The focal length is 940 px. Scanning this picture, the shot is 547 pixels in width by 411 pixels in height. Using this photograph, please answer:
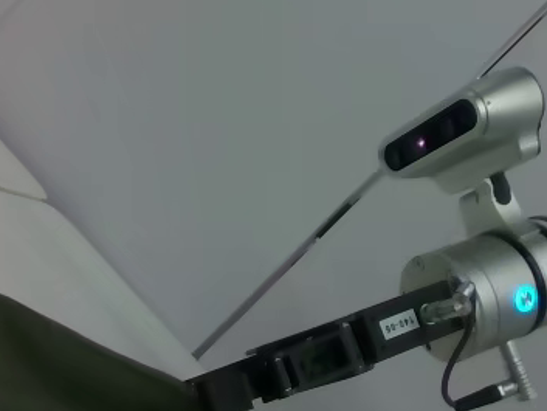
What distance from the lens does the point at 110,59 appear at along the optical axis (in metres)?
0.85

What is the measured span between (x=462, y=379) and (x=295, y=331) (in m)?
0.14

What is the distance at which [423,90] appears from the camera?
790 mm

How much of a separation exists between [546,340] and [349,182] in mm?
202

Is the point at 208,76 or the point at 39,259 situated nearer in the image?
the point at 39,259

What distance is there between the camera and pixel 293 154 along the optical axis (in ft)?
2.66

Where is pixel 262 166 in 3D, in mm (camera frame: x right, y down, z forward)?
(-9, -34, 815)

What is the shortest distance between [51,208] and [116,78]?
13.2 cm

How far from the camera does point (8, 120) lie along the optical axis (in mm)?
874

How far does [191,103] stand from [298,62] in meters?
0.10

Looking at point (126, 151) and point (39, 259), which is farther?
point (126, 151)

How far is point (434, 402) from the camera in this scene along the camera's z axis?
2.590 ft

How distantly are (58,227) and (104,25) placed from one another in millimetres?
195

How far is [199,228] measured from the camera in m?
0.83

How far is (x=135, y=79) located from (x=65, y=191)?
0.12 meters

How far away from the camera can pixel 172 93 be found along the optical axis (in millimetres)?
837

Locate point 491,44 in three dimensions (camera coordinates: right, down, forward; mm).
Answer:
(178, -132, 782)

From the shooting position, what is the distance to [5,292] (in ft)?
1.89

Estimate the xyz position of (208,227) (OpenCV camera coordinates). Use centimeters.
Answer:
(-5.7, 1.9, 82.4)

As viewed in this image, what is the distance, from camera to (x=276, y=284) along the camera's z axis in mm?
812

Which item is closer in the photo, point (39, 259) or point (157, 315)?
point (39, 259)
